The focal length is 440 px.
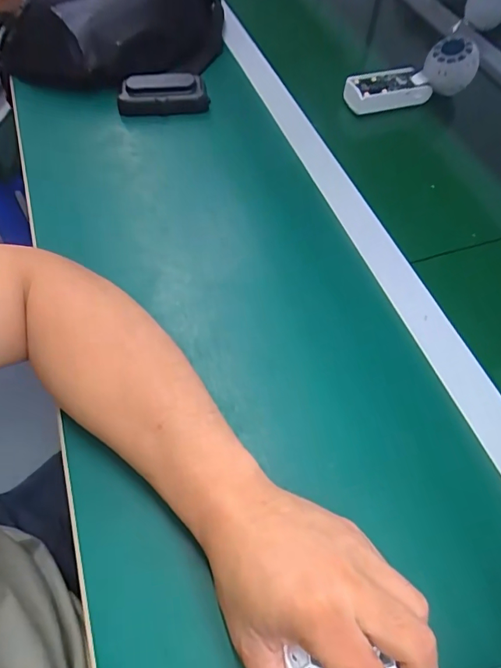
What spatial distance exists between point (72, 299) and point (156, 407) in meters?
0.096

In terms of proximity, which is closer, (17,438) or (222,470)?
(222,470)

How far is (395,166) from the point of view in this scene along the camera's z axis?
67.5 centimetres

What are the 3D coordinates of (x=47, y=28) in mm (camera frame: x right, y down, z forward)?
(-250, -375, 537)

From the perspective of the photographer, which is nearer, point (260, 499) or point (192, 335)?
point (260, 499)

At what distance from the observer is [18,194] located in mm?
824

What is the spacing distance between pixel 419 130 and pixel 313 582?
0.618 m

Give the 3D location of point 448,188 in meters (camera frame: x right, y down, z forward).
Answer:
(0.335, -0.245, 0.743)

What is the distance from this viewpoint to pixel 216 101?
0.554m

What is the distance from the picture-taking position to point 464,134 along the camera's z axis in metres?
0.653

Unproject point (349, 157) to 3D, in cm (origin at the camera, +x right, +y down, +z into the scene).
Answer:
(14.3, -25.5, 63.4)

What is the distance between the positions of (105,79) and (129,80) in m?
0.035

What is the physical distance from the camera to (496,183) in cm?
74.5

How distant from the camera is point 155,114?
539 millimetres

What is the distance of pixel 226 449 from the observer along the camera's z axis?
0.274 m

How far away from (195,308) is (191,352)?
1.93 inches

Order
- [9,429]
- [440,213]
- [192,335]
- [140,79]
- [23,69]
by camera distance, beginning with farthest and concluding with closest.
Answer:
[9,429] → [440,213] → [23,69] → [140,79] → [192,335]

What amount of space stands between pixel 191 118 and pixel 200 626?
51.8cm

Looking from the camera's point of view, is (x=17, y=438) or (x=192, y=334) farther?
(x=17, y=438)

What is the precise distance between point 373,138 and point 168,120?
0.286 m

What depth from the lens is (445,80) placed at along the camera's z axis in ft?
1.845

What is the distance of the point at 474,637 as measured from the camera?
278 mm

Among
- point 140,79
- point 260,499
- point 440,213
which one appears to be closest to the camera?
point 260,499
